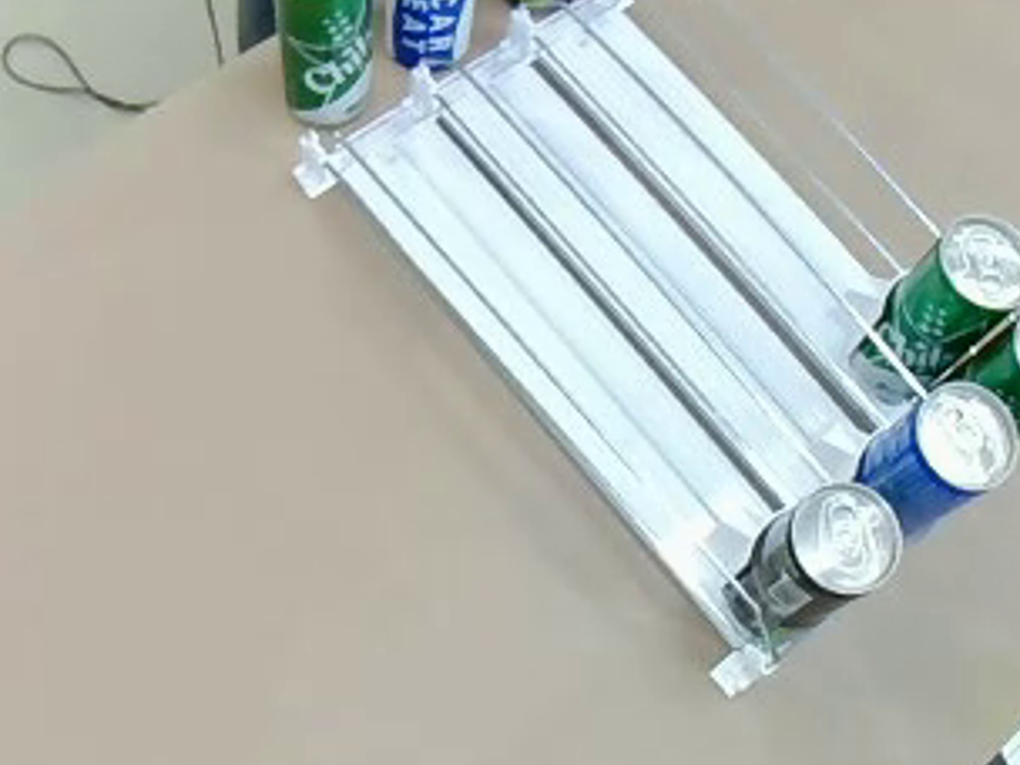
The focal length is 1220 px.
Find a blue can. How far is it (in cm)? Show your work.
Pixel: (951, 451)
Edge pixels: (909, 413), (973, 495)
Size in pixels = √((973 − 909)² + (495 − 413)²) = 104 px
Real size ≈ 4.7 cm
Distance from the camera = focal length × real size / size in pixels = 1220 × 4.7 / 104 = 55.1 cm
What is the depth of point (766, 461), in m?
0.664
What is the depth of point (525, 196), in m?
0.681
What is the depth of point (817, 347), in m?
0.684
